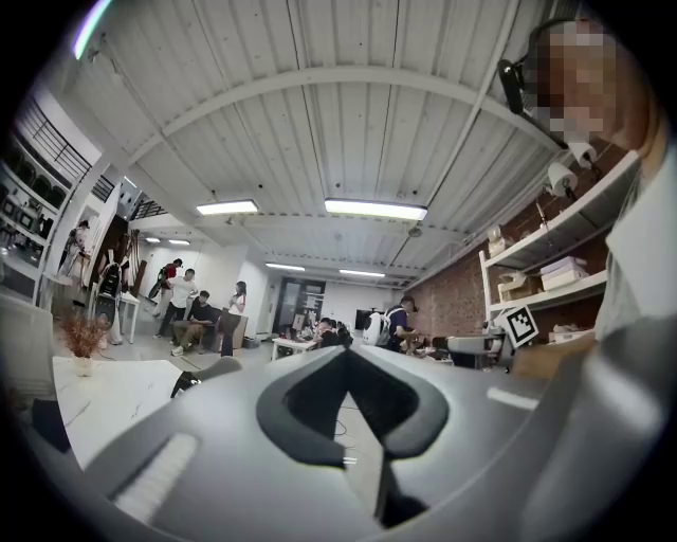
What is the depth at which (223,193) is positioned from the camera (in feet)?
7.418

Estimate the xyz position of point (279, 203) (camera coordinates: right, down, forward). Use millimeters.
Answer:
(-1040, -1090, 2492)

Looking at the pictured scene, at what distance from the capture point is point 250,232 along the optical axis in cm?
355.1

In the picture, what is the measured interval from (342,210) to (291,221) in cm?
123.1

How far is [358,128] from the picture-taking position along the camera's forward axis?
1.259 meters

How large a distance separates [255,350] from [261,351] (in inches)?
7.04

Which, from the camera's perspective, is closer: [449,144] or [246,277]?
[449,144]

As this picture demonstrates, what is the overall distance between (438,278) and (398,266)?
126.0 cm

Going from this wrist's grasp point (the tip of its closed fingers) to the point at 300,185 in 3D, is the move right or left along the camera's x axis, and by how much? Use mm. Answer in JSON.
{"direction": "left", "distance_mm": 579}

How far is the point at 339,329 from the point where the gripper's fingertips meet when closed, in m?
3.165

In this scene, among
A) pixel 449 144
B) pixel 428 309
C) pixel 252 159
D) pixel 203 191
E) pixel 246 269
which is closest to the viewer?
pixel 449 144

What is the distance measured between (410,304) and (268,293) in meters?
4.711

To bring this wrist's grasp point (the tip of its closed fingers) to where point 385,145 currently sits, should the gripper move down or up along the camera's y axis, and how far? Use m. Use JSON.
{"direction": "up", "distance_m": 1.326}

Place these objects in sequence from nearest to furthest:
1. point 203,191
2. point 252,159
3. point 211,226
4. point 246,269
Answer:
point 252,159, point 203,191, point 211,226, point 246,269

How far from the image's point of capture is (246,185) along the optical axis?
2.108 meters

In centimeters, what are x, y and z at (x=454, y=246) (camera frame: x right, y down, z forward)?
(220.4, -43.4, 273.7)

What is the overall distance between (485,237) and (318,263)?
397.6 cm

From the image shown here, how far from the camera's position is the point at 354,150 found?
1.501 m

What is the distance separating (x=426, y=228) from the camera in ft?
8.406

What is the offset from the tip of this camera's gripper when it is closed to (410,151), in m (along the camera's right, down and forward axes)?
(0.726, -1.287, 1.285)

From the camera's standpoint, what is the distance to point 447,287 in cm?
295.8

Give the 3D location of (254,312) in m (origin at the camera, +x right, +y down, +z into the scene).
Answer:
(-2.766, 1.417, 4.621)

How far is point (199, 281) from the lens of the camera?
3.737 m

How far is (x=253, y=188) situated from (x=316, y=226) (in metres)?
1.197

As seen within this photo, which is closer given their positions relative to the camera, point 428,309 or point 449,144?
point 449,144

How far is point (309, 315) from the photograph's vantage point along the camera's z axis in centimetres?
392.5

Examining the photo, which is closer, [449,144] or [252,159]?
[449,144]
